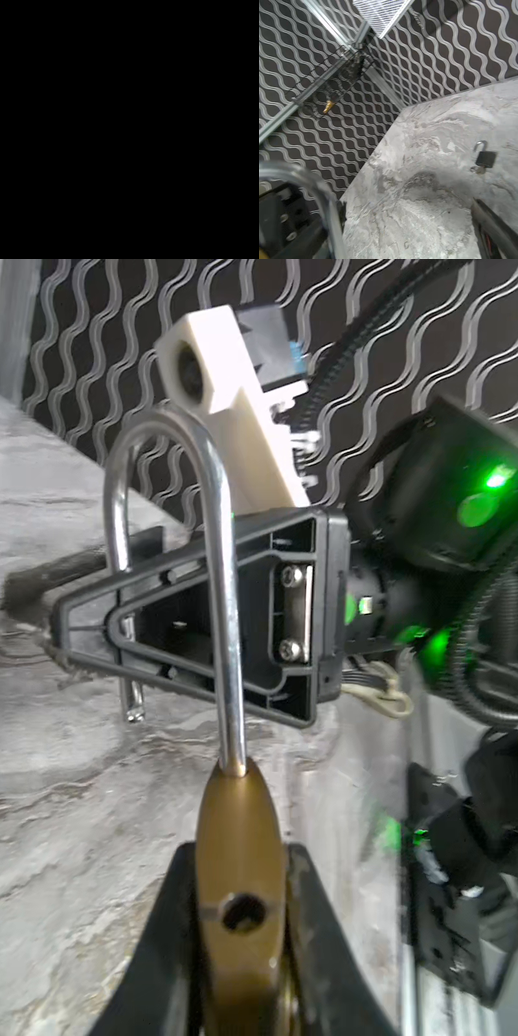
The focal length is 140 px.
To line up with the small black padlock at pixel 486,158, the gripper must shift right.
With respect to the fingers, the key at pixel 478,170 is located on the right.
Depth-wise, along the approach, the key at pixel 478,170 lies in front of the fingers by 15.9 centimetres.
